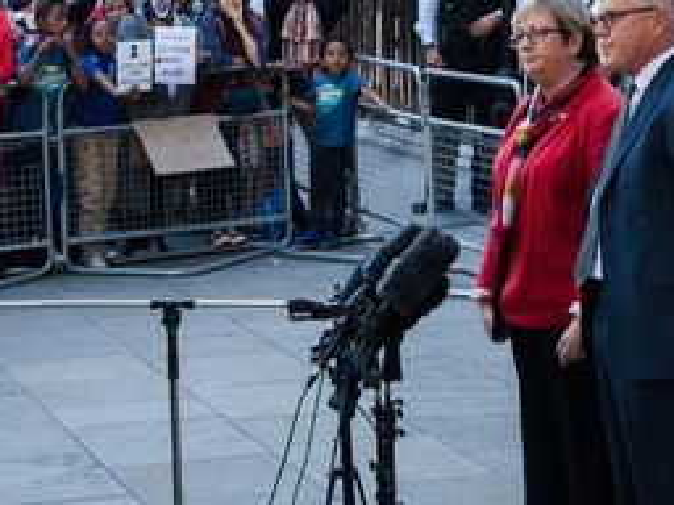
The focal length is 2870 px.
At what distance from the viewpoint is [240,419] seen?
11983 mm

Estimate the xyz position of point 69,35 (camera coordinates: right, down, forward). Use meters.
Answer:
(-1.56, -1.27, 16.74)

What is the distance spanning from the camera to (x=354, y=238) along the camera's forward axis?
17876 millimetres

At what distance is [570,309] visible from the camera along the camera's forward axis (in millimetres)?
8573

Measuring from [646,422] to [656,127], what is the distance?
809 millimetres

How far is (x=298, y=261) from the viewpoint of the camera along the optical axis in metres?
17.1

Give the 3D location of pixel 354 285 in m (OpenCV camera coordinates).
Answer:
(0.05, 0.09, 8.25)

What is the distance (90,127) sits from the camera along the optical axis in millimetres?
16793

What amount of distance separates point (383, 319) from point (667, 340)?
0.82 metres

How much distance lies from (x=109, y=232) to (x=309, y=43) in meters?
2.07

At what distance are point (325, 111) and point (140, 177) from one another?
1.21 m

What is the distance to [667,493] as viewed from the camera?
310 inches

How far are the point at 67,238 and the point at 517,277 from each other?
817 centimetres

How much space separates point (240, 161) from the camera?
17.6 meters

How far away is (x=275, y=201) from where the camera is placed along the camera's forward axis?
58.2ft

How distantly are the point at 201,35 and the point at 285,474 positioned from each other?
7.31m

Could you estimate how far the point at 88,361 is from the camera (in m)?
13.6

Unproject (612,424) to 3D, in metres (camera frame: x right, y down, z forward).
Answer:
(0.78, 0.49, 8.15)
